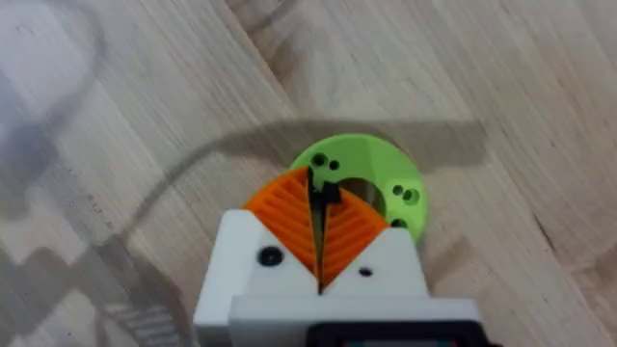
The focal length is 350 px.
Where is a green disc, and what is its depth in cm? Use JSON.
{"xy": [350, 155], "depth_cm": 19.6}
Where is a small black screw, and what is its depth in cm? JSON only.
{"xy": [271, 255], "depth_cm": 14.2}
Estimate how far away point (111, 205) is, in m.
0.221
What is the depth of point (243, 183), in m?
0.222
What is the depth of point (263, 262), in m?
0.138
